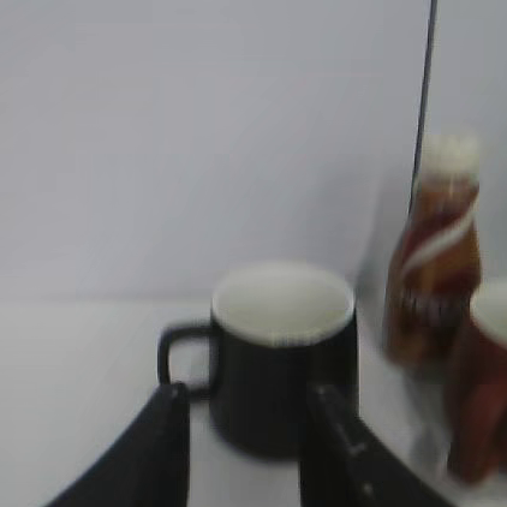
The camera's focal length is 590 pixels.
How long is the bottle at column 434, row 275 from one end to the other? (in inches) Number only.

6.1

